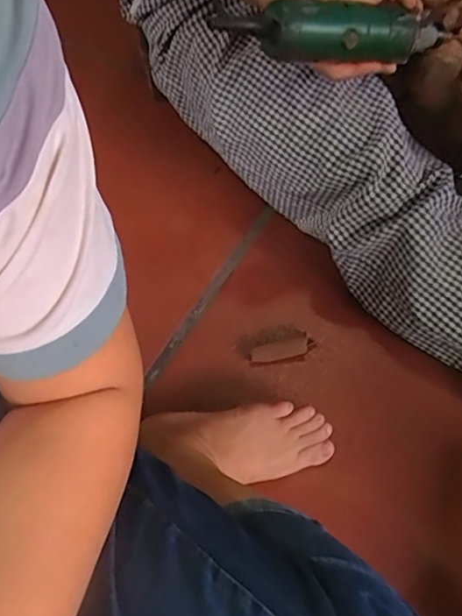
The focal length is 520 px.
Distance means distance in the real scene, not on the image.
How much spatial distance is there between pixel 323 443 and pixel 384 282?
187mm

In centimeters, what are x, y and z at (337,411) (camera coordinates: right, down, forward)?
(12.1, 11.7, 59.3)

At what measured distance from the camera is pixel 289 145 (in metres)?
0.571

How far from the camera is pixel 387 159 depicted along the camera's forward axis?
1.742ft

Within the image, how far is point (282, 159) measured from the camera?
589 mm

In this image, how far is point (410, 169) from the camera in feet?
1.770

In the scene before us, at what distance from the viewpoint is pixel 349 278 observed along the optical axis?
1.993ft

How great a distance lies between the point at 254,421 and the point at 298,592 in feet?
0.921

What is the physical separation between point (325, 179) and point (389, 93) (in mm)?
114

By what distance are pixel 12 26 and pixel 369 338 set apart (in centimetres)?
53.0

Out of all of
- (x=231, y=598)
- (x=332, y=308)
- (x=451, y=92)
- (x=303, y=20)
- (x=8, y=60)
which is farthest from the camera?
(x=332, y=308)

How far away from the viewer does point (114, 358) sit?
0.928 ft

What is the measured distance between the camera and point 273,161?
0.601 metres

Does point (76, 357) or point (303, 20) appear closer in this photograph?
point (76, 357)

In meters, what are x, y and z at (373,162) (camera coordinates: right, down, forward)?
(0.146, -0.150, 0.531)

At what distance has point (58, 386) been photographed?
27.0cm

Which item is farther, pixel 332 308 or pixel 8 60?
pixel 332 308

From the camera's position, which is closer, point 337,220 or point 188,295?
point 337,220

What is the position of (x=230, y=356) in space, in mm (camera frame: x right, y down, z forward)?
(-1, 58, 629)

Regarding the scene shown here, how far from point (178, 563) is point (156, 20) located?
1.930 feet

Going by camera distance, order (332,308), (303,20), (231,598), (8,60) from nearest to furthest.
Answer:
1. (8,60)
2. (231,598)
3. (303,20)
4. (332,308)

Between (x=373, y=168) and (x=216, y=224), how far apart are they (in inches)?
9.51

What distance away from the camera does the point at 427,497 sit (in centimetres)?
55.0
